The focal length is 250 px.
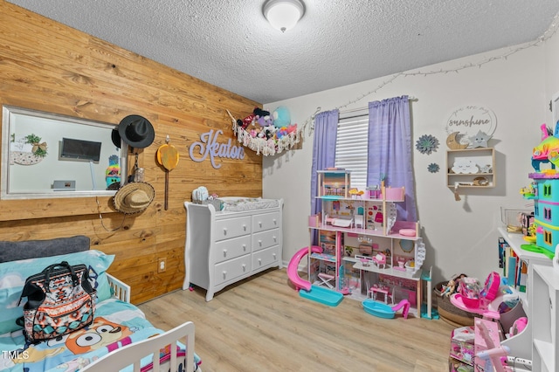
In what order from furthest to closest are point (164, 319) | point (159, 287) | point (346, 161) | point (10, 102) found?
point (346, 161) > point (159, 287) > point (164, 319) > point (10, 102)

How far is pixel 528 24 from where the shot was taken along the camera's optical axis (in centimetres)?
191

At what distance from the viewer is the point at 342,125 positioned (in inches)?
125

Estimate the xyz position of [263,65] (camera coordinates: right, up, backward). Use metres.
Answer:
(-0.17, 1.29, -2.64)

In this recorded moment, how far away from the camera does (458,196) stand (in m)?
2.44

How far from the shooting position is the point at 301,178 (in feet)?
11.5

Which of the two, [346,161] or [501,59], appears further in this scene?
[346,161]

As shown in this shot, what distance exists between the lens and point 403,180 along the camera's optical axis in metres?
2.65

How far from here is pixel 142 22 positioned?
1951mm

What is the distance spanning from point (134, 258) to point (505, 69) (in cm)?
391

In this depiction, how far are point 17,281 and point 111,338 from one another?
0.67 metres

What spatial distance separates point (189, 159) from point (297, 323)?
2.08 metres

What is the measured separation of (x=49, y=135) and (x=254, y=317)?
89.7 inches

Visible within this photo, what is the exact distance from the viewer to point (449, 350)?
5.99 ft

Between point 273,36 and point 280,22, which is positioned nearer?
point 280,22

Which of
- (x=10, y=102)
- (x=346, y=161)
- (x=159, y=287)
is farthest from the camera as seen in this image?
(x=346, y=161)

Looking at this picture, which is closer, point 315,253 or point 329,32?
point 329,32

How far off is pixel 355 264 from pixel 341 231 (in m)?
0.39

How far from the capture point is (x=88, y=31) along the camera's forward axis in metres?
2.07

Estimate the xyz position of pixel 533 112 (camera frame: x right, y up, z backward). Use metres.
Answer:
(2.21, 0.64, -2.14)

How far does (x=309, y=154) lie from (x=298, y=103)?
0.77 meters

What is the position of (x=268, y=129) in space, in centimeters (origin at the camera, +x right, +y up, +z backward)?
(-16, 81, -352)

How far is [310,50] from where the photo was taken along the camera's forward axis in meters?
2.32
